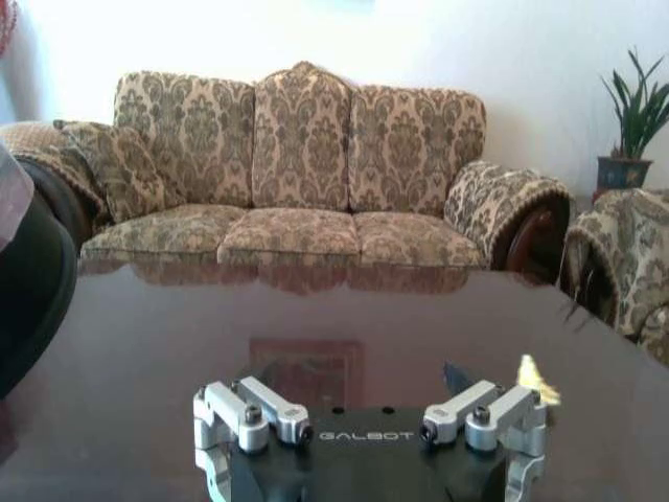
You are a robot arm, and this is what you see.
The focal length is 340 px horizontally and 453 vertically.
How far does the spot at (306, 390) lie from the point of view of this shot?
about 504 millimetres
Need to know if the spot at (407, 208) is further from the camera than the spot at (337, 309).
yes
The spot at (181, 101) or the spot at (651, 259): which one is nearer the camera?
the spot at (651, 259)
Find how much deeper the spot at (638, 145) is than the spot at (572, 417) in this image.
about 1460 millimetres
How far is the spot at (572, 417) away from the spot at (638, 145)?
about 2125 millimetres
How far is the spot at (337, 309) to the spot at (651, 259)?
about 997 millimetres
